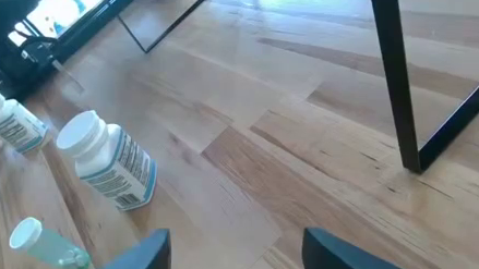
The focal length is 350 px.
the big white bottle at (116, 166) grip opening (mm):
52
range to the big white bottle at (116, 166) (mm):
281
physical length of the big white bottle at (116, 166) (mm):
92
